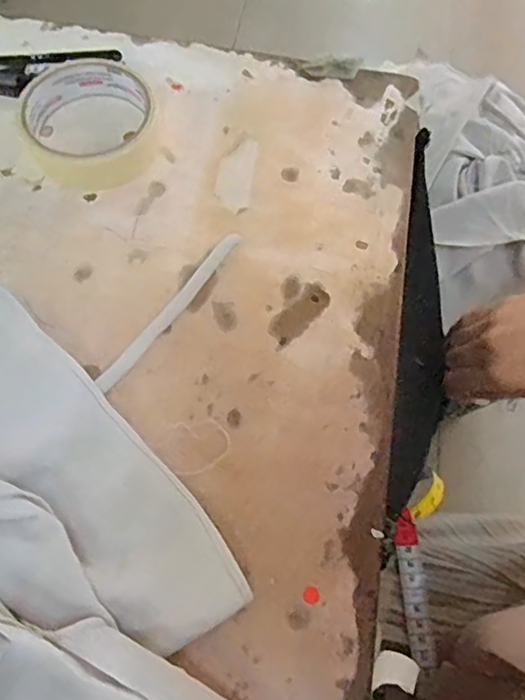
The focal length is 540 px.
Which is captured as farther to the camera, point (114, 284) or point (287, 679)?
point (114, 284)

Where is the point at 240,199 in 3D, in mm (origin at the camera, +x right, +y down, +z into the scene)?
(-14, -98, 351)

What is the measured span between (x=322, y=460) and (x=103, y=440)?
0.115 metres

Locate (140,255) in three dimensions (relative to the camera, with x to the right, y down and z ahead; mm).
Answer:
(-76, -59, 334)

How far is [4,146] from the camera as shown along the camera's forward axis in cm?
35.7

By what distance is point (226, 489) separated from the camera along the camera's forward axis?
27.9cm

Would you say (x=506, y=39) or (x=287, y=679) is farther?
(x=506, y=39)

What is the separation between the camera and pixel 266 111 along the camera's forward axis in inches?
14.84

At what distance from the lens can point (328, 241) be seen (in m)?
0.342

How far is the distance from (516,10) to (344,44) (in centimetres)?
53.6

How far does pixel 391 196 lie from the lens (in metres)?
0.357

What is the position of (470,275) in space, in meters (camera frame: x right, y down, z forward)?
(0.252, -0.090, 0.657)

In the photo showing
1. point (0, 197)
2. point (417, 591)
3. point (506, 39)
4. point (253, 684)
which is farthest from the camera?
point (506, 39)

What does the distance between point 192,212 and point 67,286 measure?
0.091 m

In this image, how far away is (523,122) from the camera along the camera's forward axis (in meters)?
0.704

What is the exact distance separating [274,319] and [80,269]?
0.394 ft

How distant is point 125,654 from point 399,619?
0.227m

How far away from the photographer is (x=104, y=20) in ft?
5.387

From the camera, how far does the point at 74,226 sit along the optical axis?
33.8cm

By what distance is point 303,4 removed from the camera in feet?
5.791

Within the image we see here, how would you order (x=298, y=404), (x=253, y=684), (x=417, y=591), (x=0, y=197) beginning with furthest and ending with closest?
(x=417, y=591) > (x=0, y=197) > (x=298, y=404) > (x=253, y=684)

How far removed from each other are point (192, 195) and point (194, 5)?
1671 millimetres

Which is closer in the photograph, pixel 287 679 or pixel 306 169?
pixel 287 679
